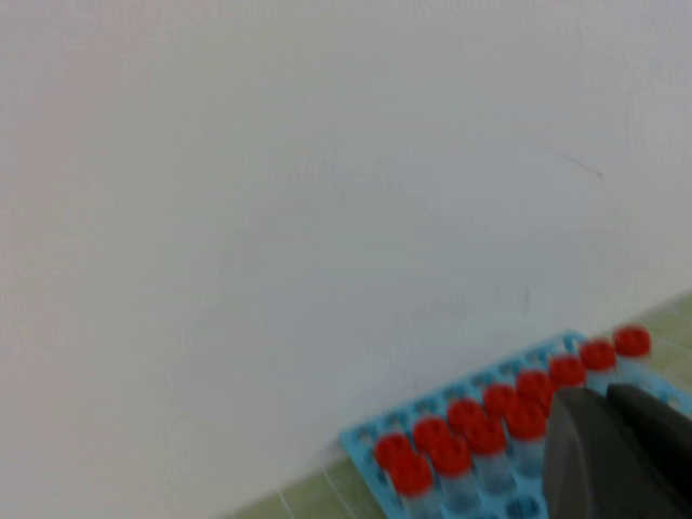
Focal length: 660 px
Question: Which of these is closer to the viewer: pixel 114,91 or pixel 619,56?
[A] pixel 114,91
[B] pixel 619,56
Answer: A

Question: how far pixel 114,91 from pixel 64,503
[A] 250 mm
[B] 160 mm
[C] 608 mm
[D] 389 mm
Answer: D

Question: I want to know how far pixel 26,159 is from pixel 573,444.
[A] 1039 mm
[B] 506 mm
[C] 353 mm
[D] 725 mm
Answer: B

